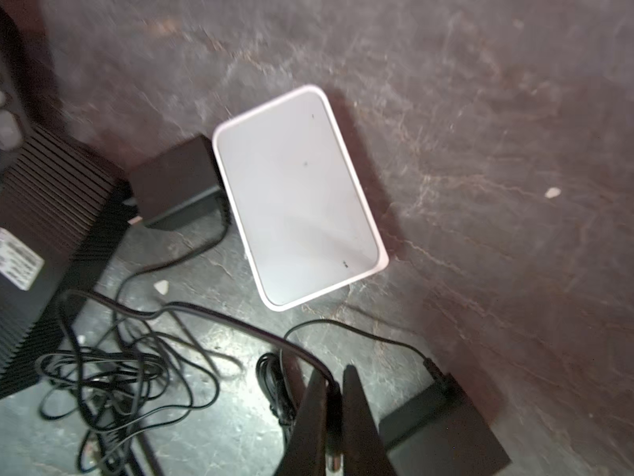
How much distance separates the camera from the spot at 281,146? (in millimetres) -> about 148 millimeters
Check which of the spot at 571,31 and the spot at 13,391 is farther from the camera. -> the spot at 13,391
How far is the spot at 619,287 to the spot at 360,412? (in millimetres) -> about 166 millimeters
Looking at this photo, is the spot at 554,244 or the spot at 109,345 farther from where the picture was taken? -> the spot at 109,345
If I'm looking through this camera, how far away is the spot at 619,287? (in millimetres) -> about 137 millimeters
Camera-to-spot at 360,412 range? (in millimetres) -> about 72 millimeters
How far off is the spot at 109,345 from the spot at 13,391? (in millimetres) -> about 55 millimeters
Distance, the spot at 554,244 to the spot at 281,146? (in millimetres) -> about 160 millimeters
